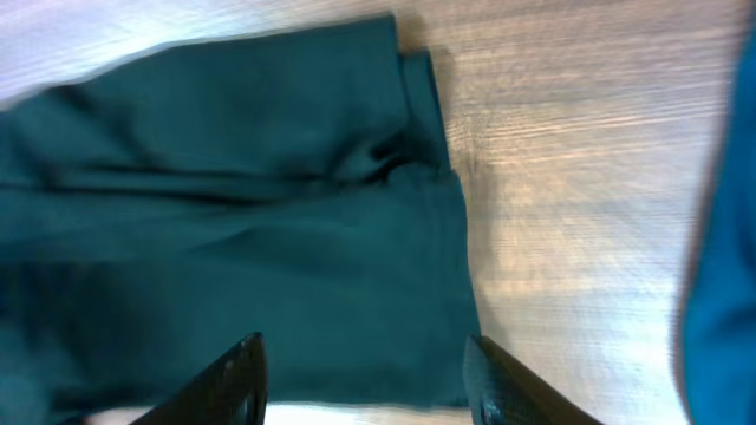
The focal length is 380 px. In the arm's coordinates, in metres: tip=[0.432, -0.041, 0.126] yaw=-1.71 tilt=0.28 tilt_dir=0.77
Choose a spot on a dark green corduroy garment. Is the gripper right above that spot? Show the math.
Dark green corduroy garment: at (232, 201)
Where the gripper would land: (425, 219)
Error right in the picture ≈ -0.124 m
Error up in the picture ≈ 0.002 m
Picture right, in the arm's axes = (cos(yaw), sin(yaw)) = (cos(-1.71), sin(-1.71)) = (-0.139, -0.990)
Picture up, in the arm's axes = (-sin(yaw), cos(yaw)) = (0.990, -0.139)
Move = error right * picture right + error up * picture up = -0.124 * (-0.139, -0.990) + 0.002 * (0.990, -0.139) = (0.019, 0.122) m
Target = tip + move = (0.432, -0.041) + (0.019, 0.122) = (0.451, 0.081) m
Distance to move = sqrt(0.019^2 + 0.122^2) = 0.123 m
Lined up (within 0.02 m)? 0.123 >= 0.02, so no
